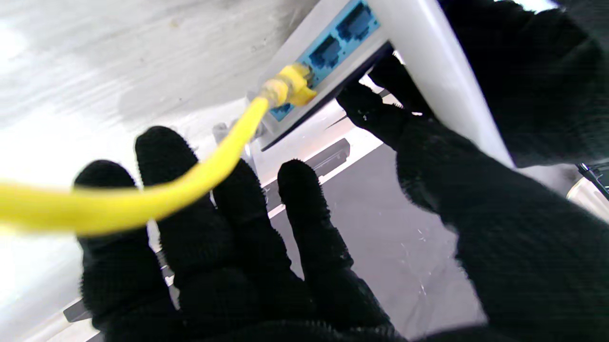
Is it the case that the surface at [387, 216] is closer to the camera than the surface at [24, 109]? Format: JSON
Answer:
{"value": false}
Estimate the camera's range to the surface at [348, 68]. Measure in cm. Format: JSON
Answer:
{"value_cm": 10.8}
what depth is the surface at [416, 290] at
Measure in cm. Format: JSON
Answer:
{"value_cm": 54.0}
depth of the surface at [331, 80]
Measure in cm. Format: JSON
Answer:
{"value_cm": 11.4}
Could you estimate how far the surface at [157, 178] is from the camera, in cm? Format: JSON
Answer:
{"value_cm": 8.3}
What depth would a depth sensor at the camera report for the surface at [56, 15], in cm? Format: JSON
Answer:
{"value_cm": 7.1}
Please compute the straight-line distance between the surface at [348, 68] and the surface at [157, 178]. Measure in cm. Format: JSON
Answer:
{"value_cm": 8.3}
